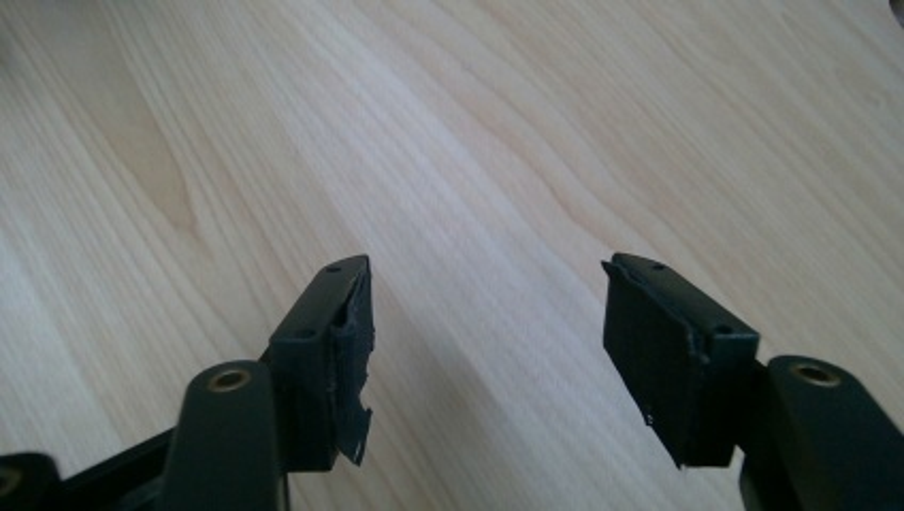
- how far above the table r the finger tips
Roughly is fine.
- 3 cm
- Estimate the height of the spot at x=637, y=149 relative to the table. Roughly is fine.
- 0 cm
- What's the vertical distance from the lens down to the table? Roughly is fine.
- 14 cm
